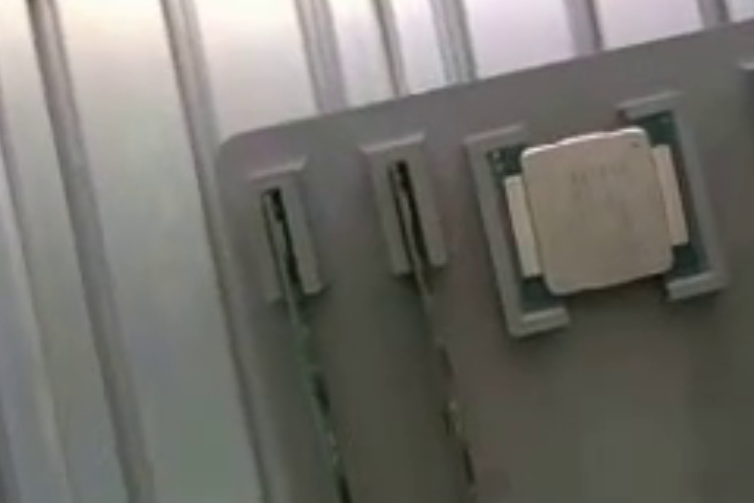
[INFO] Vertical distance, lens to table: 375 mm
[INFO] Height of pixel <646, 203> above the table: 22 mm
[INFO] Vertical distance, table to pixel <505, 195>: 19 mm
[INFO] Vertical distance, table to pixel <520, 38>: 0 mm
